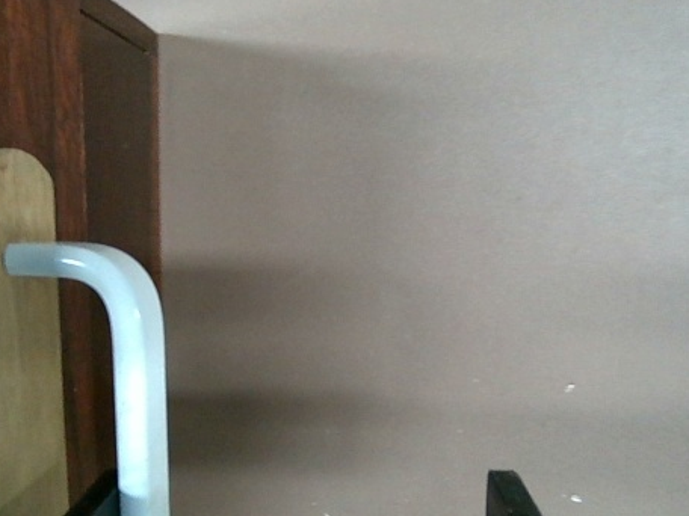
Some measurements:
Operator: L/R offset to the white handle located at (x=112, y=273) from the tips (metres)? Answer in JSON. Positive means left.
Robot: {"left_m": 0.042}
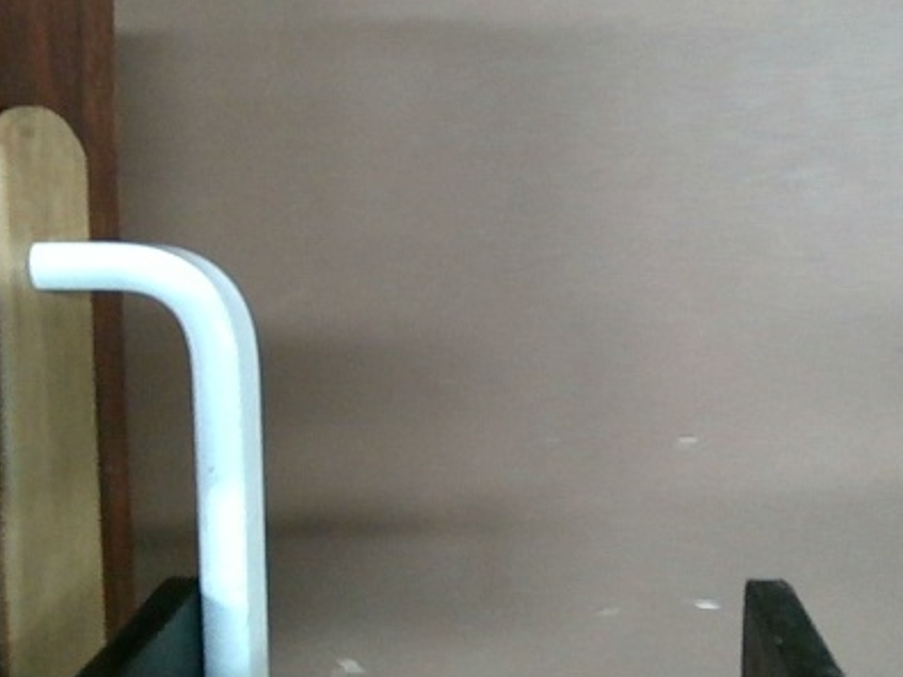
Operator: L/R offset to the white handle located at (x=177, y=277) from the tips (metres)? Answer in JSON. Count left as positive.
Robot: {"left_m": 0.045}
